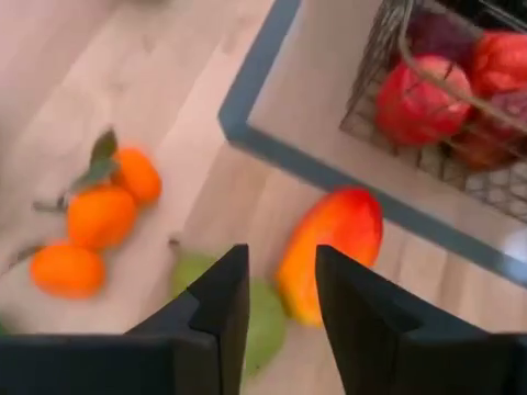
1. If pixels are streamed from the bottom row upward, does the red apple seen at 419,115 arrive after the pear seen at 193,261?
Yes
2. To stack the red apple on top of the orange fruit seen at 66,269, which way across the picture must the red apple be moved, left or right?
Left
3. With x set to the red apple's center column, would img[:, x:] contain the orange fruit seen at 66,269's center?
No
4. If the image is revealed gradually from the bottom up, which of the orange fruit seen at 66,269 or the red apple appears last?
The red apple
